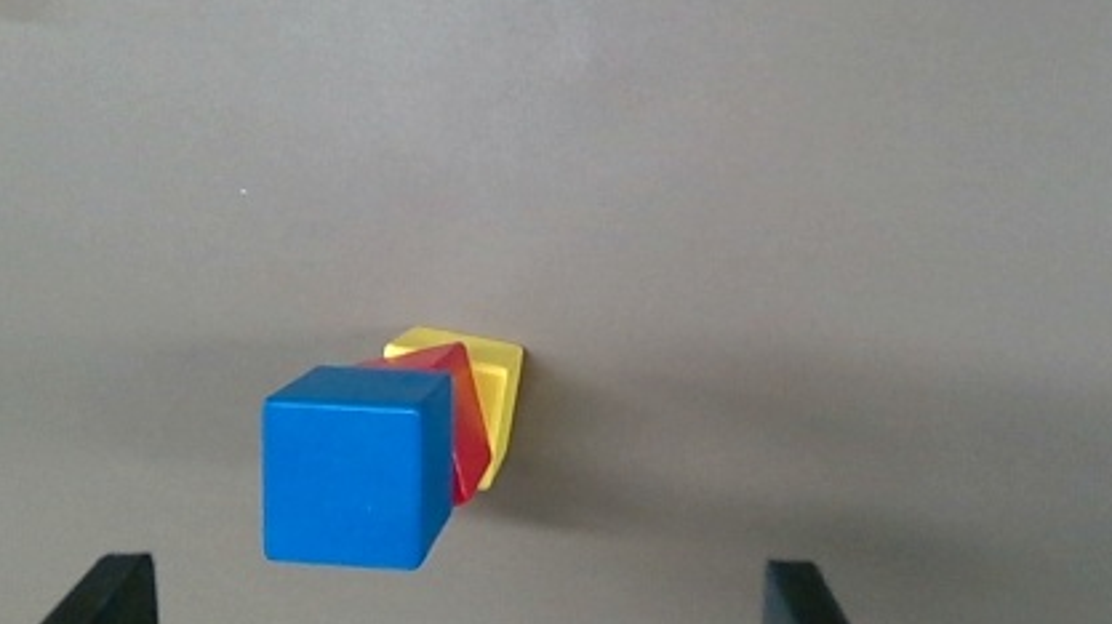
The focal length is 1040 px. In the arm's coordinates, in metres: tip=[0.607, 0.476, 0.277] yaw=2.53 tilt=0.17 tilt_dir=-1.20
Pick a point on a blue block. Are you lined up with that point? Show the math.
Blue block: pixel (353, 436)
Where the gripper would land: (599, 335)
Error right in the picture ≈ -0.061 m
Error up in the picture ≈ -0.007 m
Picture right, in the arm's axes = (cos(yaw), sin(yaw)) = (cos(2.53), sin(2.53)) = (-0.819, 0.574)
Picture up, in the arm's axes = (-sin(yaw), cos(yaw)) = (-0.574, -0.819)
Move = error right · picture right + error up · picture up = -0.061 · (-0.819, 0.574) + (-0.007) · (-0.574, -0.819) = (0.054, -0.029) m
Target = tip + move = (0.607, 0.476) + (0.054, -0.029) = (0.661, 0.447) m
Length of the move = √(0.054² + (-0.029)²) = 0.061 m
Lined up (within 0.02 m)? 0.061 ≥ 0.02, so no
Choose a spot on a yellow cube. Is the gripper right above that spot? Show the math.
Yellow cube: pixel (494, 361)
Where the gripper would land: (599, 335)
Error right in the picture ≈ -0.039 m
Error up in the picture ≈ -0.004 m
Picture right, in the arm's axes = (cos(yaw), sin(yaw)) = (cos(2.53), sin(2.53)) = (-0.819, 0.574)
Picture up, in the arm's axes = (-sin(yaw), cos(yaw)) = (-0.574, -0.819)
Move = error right · picture right + error up · picture up = -0.039 · (-0.819, 0.574) + (-0.004) · (-0.574, -0.819) = (0.034, -0.019) m
Target = tip + move = (0.607, 0.476) + (0.034, -0.019) = (0.641, 0.457) m
Length of the move = √(0.034² + (-0.019)²) = 0.039 m
Lined up (within 0.02 m)? 0.039 ≥ 0.02, so no
